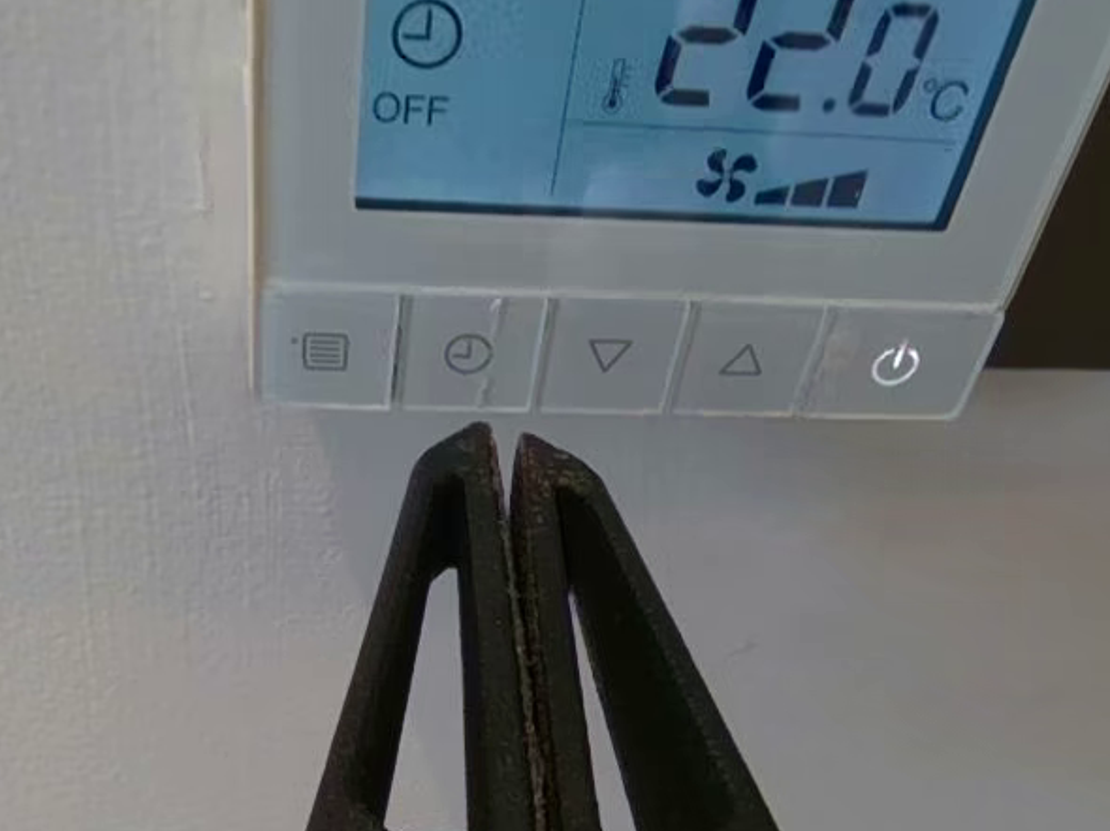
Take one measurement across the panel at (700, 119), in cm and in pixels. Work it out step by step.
Real span ≈ 8.5 cm
Edge pixels: (258, 119), (1092, 119)
Span in the image = 1092 - 258 = 834 px
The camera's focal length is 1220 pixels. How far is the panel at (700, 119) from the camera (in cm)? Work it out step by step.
Depth = focal length · real span / span in the image = 1220 · 8.5 / 834 = 12.4 cm
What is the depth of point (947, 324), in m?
0.139
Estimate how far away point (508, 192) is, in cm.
12.7
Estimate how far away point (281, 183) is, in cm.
12.3
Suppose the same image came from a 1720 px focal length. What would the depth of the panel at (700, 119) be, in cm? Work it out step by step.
Depth = focal length · real span / span in the image = 1720 · 8.5 / 834 = 17.5 cm
